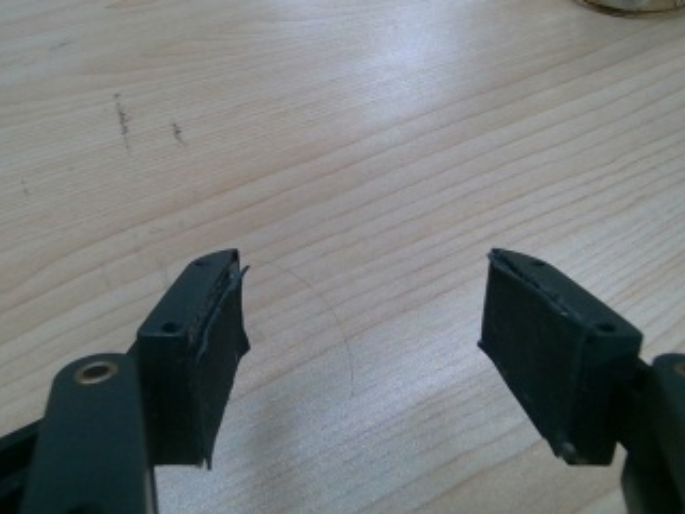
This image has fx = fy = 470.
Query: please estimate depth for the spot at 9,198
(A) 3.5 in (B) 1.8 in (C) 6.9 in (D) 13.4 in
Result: (C)
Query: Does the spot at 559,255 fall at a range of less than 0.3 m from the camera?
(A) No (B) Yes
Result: (B)
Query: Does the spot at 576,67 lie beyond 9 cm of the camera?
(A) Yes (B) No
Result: (A)
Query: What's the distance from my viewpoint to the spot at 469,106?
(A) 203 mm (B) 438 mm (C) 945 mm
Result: (A)
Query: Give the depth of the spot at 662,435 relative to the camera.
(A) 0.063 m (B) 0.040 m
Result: (A)
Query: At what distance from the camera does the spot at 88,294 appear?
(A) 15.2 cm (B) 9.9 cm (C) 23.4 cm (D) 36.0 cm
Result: (A)
